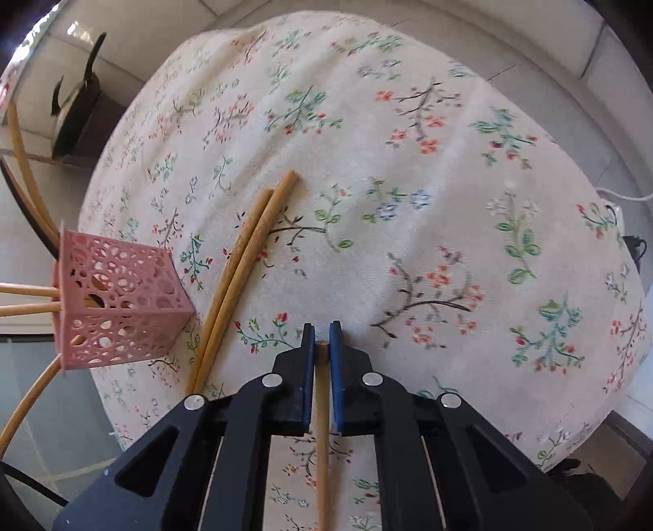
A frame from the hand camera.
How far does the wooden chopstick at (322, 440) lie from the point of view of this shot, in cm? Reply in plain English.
It's about 11.8 cm away.
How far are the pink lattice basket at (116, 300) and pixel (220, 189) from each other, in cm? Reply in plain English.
10.4 cm
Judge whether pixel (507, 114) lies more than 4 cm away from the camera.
yep
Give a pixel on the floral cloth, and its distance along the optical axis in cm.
(429, 184), 11.3 cm
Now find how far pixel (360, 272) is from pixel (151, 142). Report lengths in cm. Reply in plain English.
About 27.3 cm apart.
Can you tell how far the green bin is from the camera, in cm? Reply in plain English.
I can't answer that: there isn't a green bin in the photo.
